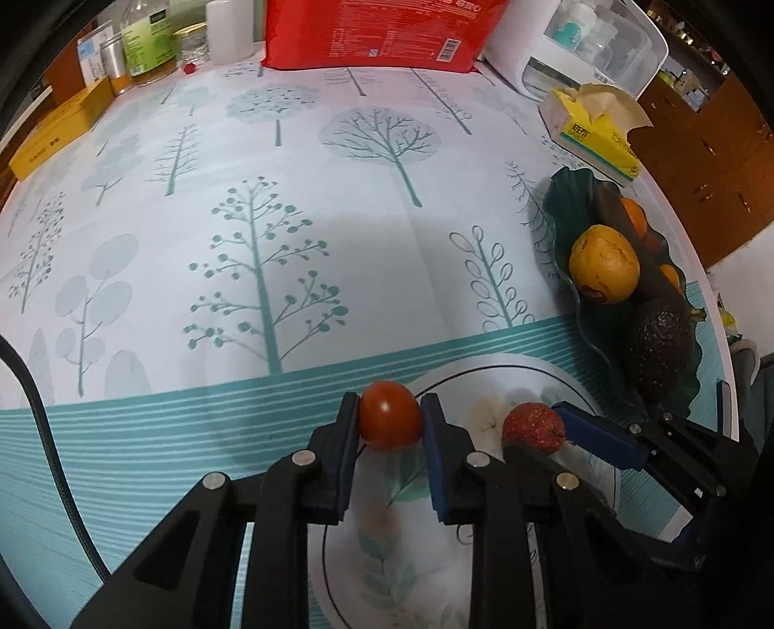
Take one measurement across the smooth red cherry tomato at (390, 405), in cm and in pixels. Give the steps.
Physical size ≈ 2.7 cm
Opposite edges: (390, 381), (390, 450)
Apparent size = 450 - 381 = 69 px
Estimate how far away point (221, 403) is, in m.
0.12
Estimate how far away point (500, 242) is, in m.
0.18
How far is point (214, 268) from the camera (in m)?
0.14
